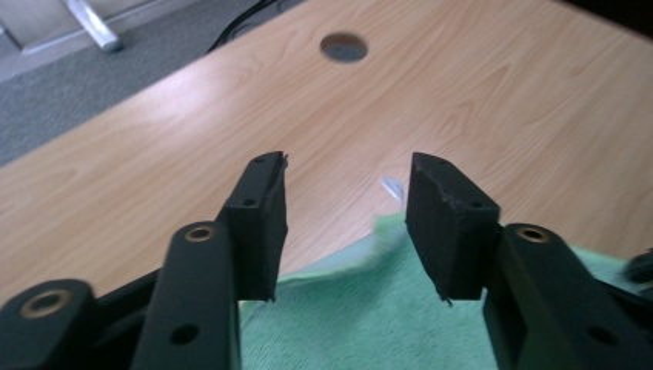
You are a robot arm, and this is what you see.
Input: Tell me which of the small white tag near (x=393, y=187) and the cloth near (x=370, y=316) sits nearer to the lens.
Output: The cloth is closest.
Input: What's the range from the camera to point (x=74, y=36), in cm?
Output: Depth: 122.0 centimeters.
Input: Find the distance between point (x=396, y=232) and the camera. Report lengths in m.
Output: I'd estimate 0.233 meters.
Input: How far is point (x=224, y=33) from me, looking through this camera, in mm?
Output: The depth is 1272 millimeters.
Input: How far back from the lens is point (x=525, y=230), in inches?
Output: That's 2.9 inches.
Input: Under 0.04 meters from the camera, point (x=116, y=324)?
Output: no
